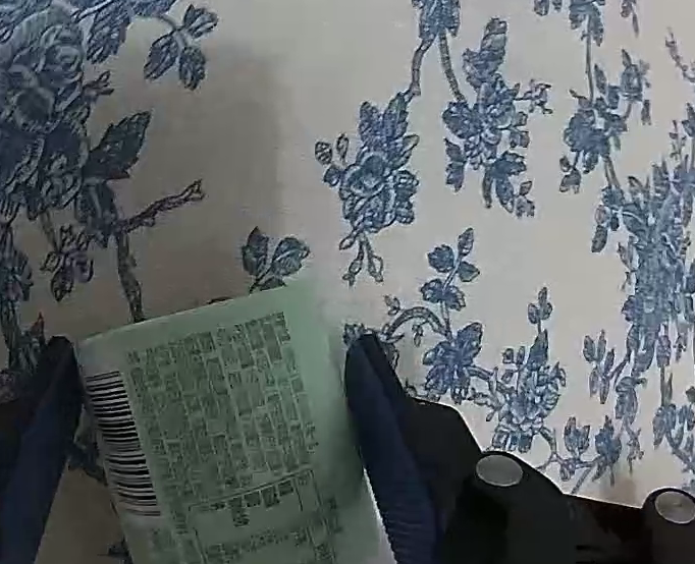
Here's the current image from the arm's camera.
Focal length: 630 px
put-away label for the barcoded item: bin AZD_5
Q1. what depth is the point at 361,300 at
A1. 0.162 m

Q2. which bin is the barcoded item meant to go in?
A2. it should go in bin AZD_5.

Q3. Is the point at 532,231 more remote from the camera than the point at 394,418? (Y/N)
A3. Y

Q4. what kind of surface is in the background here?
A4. pale, with a blue floral pattern

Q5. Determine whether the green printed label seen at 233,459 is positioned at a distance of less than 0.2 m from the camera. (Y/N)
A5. Y

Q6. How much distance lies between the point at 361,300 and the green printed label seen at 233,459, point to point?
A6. 0.069 m

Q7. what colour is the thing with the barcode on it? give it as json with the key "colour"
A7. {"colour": "light green"}

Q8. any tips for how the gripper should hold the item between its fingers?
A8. grip it gently by its two sides, just firmly enough that it doesn't slip or get crushed.

